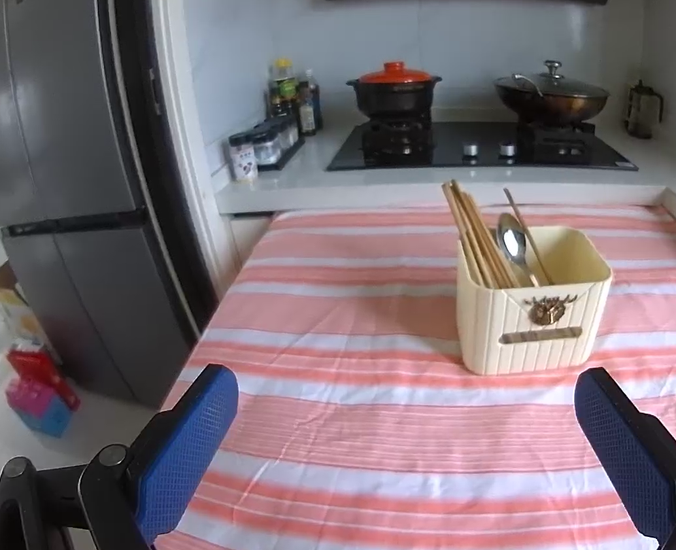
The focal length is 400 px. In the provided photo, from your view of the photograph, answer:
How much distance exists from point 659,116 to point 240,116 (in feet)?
4.19

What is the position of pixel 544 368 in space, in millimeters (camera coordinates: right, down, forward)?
(238, 113, 420)

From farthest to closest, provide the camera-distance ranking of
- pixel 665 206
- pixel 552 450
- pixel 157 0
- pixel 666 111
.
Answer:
pixel 666 111
pixel 665 206
pixel 157 0
pixel 552 450

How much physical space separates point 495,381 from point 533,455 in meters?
0.11

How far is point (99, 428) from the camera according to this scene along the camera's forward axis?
1.34 meters

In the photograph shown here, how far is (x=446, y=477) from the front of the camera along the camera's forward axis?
34.1 cm

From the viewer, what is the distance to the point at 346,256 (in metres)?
0.69

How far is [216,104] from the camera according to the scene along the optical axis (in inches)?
34.38

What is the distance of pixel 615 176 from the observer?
0.73m

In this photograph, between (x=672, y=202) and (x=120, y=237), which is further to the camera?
(x=120, y=237)

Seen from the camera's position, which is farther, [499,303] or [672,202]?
[672,202]

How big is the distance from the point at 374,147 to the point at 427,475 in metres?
0.83

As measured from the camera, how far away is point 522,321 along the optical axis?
38.4 centimetres

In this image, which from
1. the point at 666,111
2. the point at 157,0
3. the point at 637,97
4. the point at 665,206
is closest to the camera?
the point at 157,0

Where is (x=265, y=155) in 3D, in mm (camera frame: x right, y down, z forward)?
(-185, -290, 963)

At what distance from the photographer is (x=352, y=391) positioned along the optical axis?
1.477 feet

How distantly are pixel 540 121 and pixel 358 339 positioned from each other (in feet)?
2.50

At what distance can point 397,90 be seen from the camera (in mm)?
913

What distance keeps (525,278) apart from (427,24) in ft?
3.35

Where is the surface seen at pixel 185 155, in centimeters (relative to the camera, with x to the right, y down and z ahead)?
(-32.8, -24.2, 78.3)

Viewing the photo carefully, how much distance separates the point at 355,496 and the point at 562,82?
1.02 metres

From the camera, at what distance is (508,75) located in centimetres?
111.3

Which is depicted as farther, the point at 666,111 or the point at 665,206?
the point at 666,111
